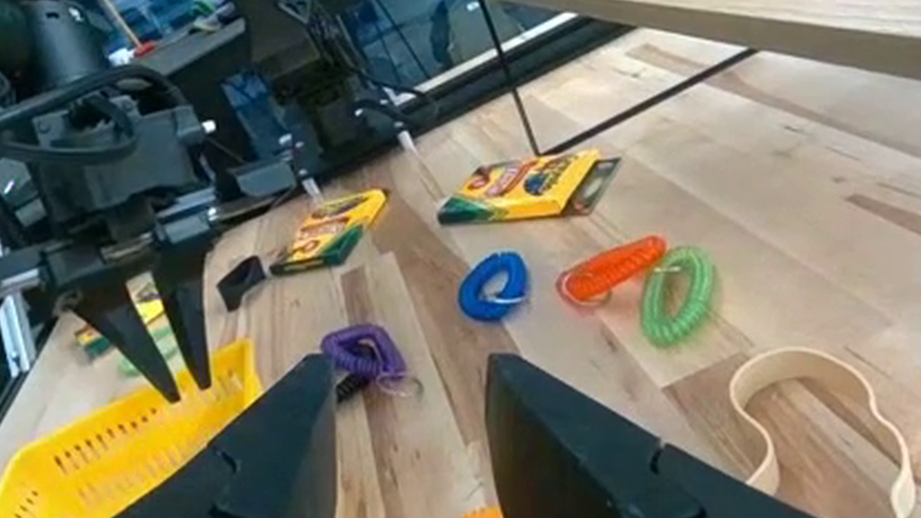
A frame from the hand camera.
[request] Which half of the photo would you search to find the yellow basket at (x=101, y=463), right or left?
[reply] left
[request] Answer true or false: the purple coil at (x=363, y=352) is to the right of the green coil at (x=675, y=325).
[reply] false
[request] Does moving the purple coil at (x=363, y=352) a short way to the right in the image take it farther from the orange coil at (x=630, y=259)?
[reply] no
[request] Using top-left origin pixel coordinates, which of the purple coil at (x=363, y=352) or the orange coil at (x=630, y=259) has the minimum vertical coordinate?
[reply] the orange coil
